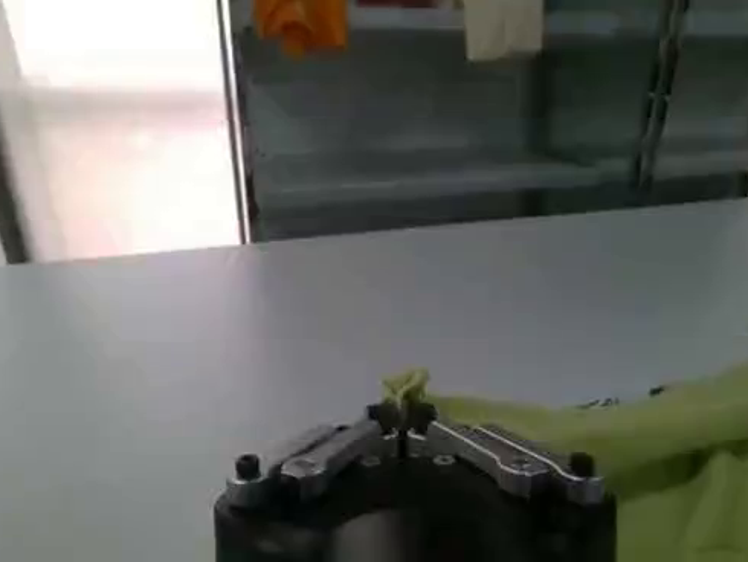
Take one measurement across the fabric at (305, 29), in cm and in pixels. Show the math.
Actual size ≈ 17.9 cm
Edges: (255, 29), (347, 29)
Size in the image = 347 − 255 = 92 px
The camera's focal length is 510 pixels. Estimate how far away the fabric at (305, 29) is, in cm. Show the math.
Depth = focal length × actual size ÷ size in the image = 510 × 17.9 ÷ 92 = 99.2 cm
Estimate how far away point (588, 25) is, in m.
1.185
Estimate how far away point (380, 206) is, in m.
1.516
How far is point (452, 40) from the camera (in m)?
1.422
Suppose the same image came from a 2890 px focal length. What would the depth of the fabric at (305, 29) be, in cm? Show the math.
Depth = focal length × actual size ÷ size in the image = 2890 × 17.9 ÷ 92 = 562.3 cm
